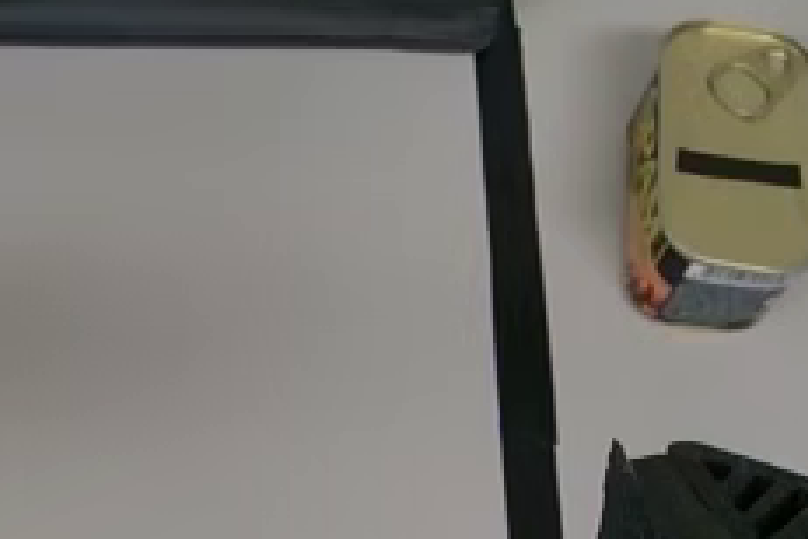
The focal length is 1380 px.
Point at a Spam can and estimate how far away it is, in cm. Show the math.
Location: (725, 134)
Edges: (725, 26), (725, 327)
Apparent size = 327 - 26 = 301 px
True size ≈ 10.9 cm
Depth = focal length × true size / apparent size = 1380 × 10.9 / 301 = 50.0 cm
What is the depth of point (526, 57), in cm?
53.9
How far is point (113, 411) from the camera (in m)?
0.471
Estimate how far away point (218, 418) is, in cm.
47.1
